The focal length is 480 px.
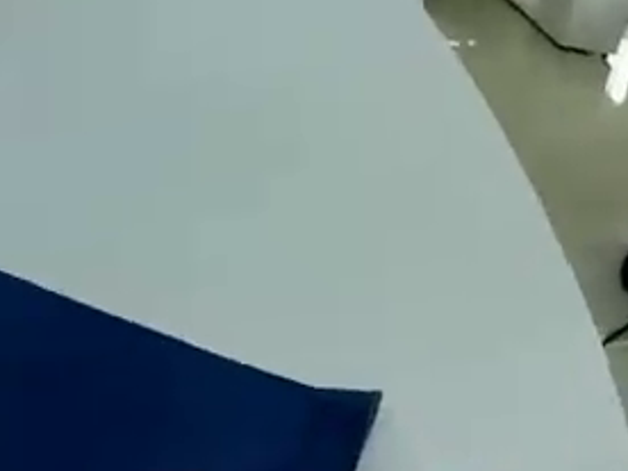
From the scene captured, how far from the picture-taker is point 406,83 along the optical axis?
11.39 inches

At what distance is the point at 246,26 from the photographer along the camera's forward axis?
14.44 inches

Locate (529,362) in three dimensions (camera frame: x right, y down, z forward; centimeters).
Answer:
(7.6, 4.4, 15.4)

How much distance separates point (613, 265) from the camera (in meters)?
1.260

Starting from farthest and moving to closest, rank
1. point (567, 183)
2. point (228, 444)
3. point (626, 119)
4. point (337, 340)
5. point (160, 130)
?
point (626, 119), point (567, 183), point (160, 130), point (337, 340), point (228, 444)

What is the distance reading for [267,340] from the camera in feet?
0.531

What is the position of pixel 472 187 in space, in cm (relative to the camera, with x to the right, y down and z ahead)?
(7.4, -2.3, 21.6)

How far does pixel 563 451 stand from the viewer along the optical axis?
13.3 centimetres

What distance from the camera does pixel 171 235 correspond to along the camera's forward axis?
0.199 meters

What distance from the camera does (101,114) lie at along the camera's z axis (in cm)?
27.8

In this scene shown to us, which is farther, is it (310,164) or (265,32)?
(265,32)

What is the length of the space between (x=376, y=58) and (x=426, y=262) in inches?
7.33

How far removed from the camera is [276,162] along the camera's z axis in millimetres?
232

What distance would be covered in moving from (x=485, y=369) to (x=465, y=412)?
0.70 inches

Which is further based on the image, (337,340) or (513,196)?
(513,196)

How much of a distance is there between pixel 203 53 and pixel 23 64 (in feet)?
0.614

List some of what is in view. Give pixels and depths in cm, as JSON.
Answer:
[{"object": "blue sleeve", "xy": [39, 390], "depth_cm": 14.3}]

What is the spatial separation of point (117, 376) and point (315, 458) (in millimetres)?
72
